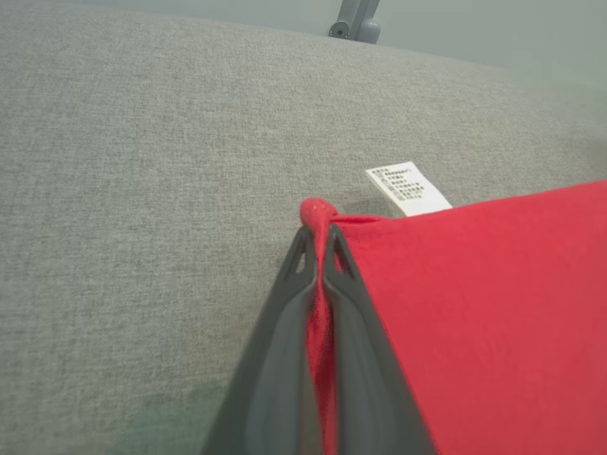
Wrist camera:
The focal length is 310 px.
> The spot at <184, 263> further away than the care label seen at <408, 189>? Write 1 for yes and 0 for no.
0
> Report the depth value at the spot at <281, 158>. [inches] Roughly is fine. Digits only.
6
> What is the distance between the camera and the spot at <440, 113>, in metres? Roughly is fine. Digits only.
0.21
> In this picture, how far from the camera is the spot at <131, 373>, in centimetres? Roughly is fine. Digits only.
10
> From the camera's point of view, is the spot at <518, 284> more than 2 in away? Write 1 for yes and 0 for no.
1
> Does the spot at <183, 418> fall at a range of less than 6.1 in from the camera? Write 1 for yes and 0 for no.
1
